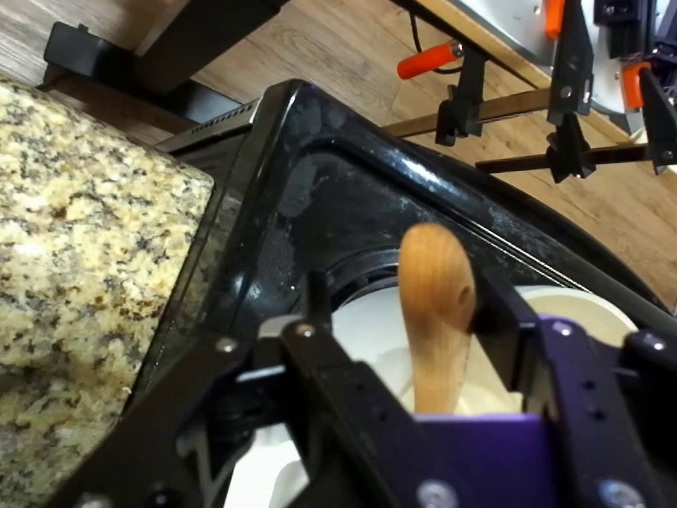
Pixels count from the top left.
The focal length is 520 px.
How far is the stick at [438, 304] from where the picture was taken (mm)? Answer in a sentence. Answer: The stick at [438, 304] sits 162mm from the camera.
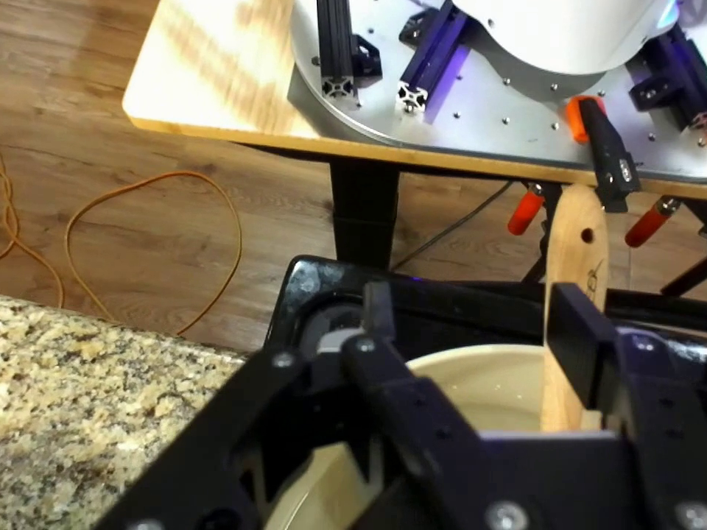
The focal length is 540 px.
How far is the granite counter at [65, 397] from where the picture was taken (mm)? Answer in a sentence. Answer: The granite counter at [65, 397] sits 389mm from the camera.
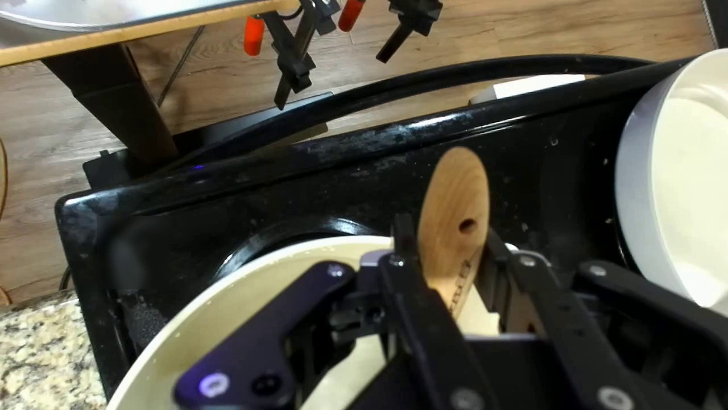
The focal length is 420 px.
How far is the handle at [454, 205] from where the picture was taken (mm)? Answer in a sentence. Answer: The handle at [454, 205] sits 142mm from the camera.
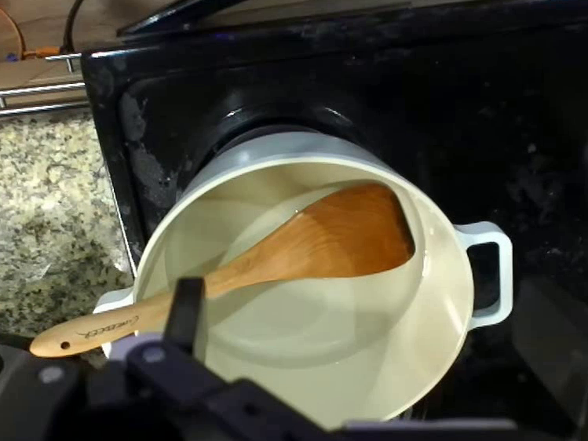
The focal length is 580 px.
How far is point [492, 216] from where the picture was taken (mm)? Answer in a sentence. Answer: Point [492, 216] sits 528mm from the camera.
